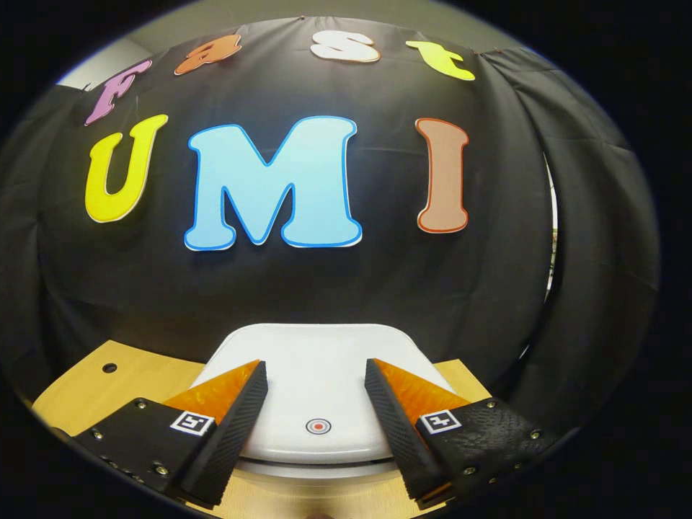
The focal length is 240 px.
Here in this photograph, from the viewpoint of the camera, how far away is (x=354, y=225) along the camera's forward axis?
409mm

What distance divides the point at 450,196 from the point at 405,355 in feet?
1.323

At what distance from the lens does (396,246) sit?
0.463 m

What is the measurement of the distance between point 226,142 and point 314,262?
33.0cm

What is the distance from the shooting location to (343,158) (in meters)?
0.390

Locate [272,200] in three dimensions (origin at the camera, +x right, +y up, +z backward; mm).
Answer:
(-128, 122, -381)

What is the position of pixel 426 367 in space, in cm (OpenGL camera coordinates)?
(7.9, -11.4, -18.4)

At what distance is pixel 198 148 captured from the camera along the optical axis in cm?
34.2

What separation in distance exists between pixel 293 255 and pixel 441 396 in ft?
1.209

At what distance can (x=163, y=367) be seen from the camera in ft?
1.338

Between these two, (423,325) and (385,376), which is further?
(423,325)

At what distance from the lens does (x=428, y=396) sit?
0.305 ft

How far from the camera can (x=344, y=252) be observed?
17.16 inches

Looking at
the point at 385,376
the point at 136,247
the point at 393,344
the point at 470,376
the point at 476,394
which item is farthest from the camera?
the point at 470,376

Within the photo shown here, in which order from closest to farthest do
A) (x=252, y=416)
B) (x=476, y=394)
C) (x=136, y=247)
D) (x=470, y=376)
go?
(x=252, y=416), (x=136, y=247), (x=476, y=394), (x=470, y=376)

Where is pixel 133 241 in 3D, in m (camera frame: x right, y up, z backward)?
(-0.480, 0.055, -0.353)

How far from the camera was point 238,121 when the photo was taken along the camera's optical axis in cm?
34.7

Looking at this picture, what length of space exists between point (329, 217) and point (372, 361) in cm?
30.8

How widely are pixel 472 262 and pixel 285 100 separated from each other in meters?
0.600

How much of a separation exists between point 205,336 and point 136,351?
0.339 m

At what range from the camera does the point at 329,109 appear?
1.218 ft

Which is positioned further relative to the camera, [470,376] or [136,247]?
[470,376]

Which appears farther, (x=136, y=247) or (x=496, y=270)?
(x=496, y=270)
